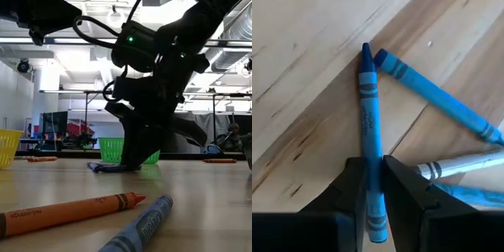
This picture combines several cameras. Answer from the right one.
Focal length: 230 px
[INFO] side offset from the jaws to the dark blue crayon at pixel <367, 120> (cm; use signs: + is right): -0.5
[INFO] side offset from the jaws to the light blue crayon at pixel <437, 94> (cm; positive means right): +2.4
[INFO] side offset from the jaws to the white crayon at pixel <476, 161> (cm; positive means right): +4.4
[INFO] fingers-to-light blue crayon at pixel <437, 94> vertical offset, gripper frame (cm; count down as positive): -3.5
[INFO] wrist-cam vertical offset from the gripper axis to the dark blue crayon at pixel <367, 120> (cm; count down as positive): -2.7
